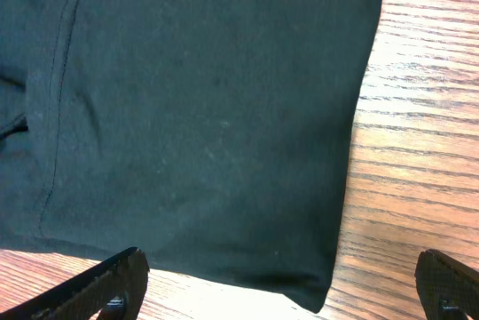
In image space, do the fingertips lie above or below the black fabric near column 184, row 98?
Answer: The fingertips appear below the black fabric near column 184, row 98 in the 2D image.
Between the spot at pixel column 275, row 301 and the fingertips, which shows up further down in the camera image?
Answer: The spot at pixel column 275, row 301 is further down in the camera image.
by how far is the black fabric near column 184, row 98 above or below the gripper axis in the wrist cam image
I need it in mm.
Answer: 29 millimetres up in the wrist view.
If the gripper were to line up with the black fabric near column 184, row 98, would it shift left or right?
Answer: Left, as far as I can tell.
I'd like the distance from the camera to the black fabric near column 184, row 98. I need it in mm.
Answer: 189 millimetres, roughly.
